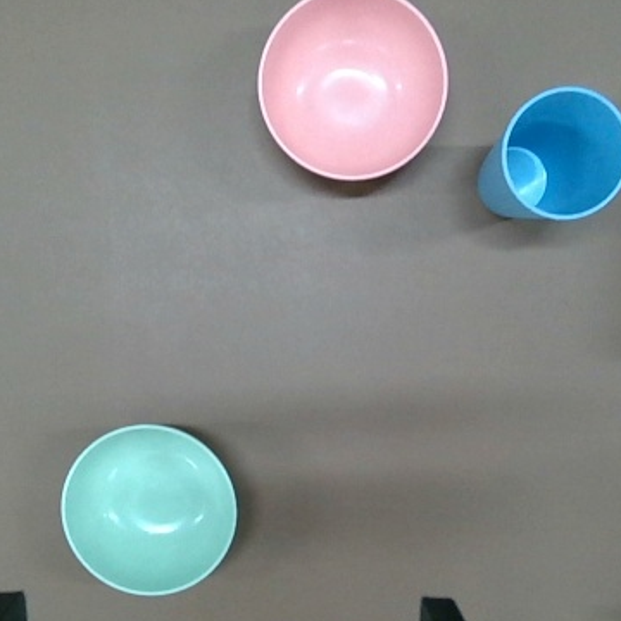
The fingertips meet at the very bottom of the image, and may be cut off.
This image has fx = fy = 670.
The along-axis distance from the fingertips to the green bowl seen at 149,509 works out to 385 millimetres.
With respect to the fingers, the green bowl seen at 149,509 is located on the left.
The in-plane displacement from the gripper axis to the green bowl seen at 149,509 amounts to 89 millimetres to the left and 104 millimetres down.
